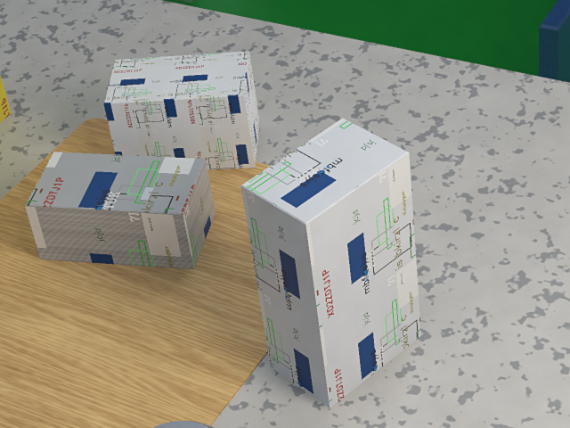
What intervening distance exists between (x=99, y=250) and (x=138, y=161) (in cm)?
7.7

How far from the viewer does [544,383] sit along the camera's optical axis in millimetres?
995

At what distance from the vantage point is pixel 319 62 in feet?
4.360

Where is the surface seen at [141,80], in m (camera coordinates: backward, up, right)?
(-1.199, 0.111, -0.120)

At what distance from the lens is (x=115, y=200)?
110.9 cm

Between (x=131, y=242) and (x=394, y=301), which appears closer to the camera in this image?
(x=394, y=301)

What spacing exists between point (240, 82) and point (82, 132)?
0.587 ft

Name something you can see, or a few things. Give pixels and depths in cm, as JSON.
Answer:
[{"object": "box", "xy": [335, 259], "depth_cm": 92.9}]

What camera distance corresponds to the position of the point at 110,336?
1076mm

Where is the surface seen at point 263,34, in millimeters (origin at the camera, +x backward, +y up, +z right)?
(-1376, 171, -21)

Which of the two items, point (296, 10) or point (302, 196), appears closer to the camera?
point (302, 196)

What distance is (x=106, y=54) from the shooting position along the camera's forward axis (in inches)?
54.28

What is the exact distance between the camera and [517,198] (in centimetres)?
115.0

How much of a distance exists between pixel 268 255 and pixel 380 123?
0.329 metres

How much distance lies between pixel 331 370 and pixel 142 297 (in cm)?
19.4

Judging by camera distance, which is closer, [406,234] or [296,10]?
[406,234]

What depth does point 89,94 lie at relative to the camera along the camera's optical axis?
1329 millimetres

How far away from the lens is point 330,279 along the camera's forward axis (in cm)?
93.5
